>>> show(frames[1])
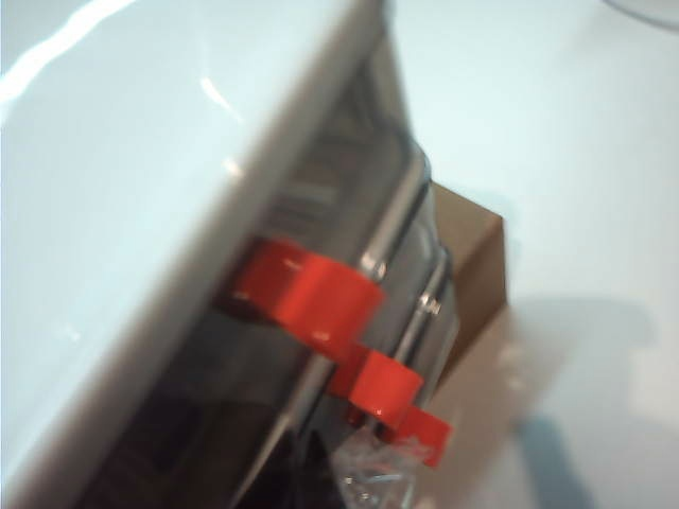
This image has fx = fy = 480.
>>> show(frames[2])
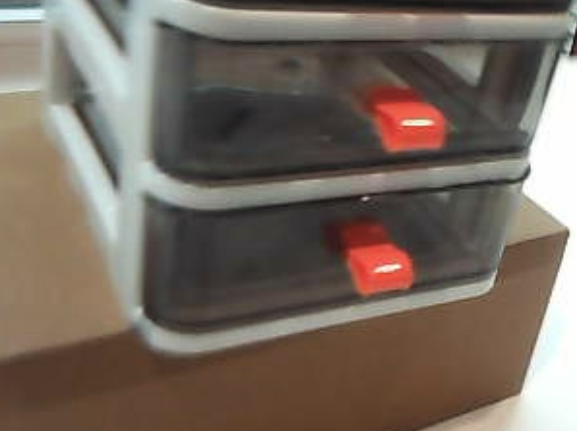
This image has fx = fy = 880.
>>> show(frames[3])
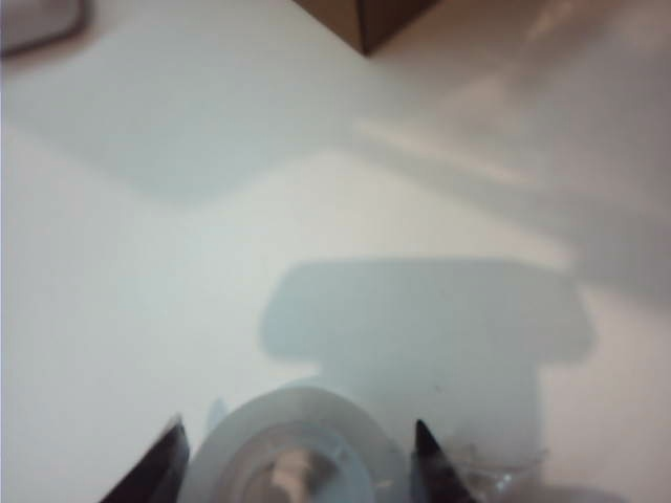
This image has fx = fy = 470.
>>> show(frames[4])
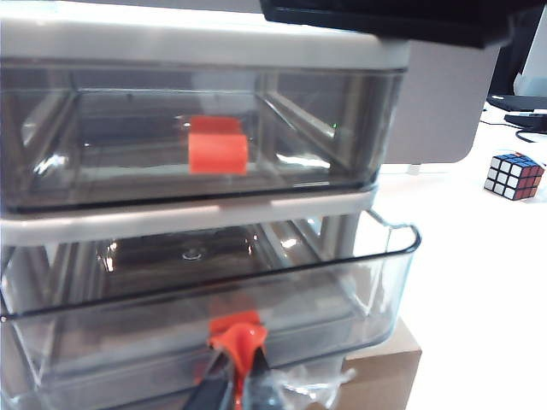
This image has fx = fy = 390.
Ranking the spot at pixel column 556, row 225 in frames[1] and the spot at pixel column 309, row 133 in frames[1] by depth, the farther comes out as the spot at pixel column 556, row 225 in frames[1].
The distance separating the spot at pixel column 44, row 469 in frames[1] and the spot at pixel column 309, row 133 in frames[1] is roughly 2.6 inches.
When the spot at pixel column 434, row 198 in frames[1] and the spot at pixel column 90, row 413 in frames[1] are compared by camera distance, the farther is the spot at pixel column 434, row 198 in frames[1].
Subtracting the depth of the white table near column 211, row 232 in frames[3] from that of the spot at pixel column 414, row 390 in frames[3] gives -0.9 inches.
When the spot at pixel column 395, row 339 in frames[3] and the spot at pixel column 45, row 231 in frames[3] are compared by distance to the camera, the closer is the spot at pixel column 395, row 339 in frames[3].
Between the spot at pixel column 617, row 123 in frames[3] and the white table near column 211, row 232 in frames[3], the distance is 4.9 inches.
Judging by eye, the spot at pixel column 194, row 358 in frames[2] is 11.6 inches from the camera.
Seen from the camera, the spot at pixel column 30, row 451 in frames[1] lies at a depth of 2.7 inches.
